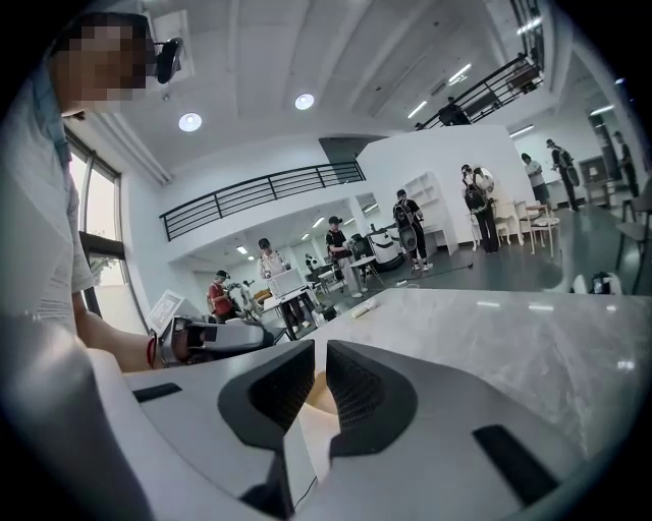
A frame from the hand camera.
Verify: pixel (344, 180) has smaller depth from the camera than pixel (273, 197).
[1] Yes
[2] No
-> [2] No
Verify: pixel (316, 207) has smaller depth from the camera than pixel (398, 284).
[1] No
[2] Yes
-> [1] No
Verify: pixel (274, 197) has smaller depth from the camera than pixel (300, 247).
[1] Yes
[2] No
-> [1] Yes
